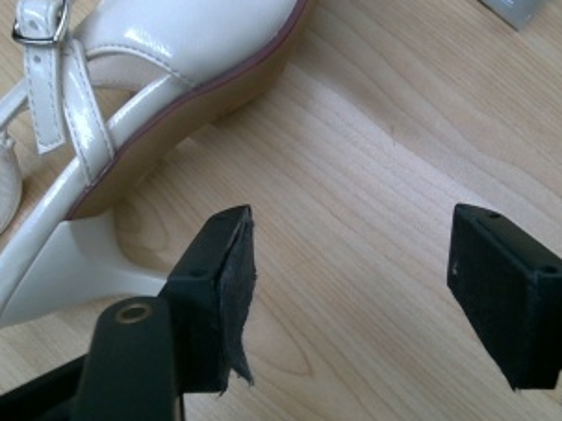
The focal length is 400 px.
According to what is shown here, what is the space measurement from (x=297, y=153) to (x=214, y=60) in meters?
0.067

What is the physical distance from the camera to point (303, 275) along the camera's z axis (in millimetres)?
165

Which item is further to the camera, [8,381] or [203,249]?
[8,381]

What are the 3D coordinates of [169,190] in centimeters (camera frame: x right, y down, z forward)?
(-4.6, -0.9, 17.3)

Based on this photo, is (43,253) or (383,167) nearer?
(43,253)

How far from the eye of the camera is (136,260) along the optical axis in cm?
16.7

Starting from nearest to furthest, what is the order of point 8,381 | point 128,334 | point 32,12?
1. point 128,334
2. point 32,12
3. point 8,381

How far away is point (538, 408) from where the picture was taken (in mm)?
154

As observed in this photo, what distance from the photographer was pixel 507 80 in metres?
0.182

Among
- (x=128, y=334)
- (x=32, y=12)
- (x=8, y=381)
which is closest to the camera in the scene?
(x=128, y=334)

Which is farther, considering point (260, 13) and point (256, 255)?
point (256, 255)

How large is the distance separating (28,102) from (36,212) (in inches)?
1.18

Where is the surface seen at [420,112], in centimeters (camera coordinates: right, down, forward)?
(6.4, -4.5, 17.9)

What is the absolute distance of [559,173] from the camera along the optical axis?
173 millimetres

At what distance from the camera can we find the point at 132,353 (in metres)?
0.060

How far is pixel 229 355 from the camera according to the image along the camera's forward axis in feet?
0.249

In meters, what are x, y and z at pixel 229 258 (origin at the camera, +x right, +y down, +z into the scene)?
(-0.010, 0.009, 0.080)

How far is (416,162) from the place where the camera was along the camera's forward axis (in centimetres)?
17.4

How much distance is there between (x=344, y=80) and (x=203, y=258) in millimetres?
132

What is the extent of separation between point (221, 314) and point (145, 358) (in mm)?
17

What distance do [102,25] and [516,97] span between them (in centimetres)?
17.3

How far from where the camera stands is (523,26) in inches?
7.34
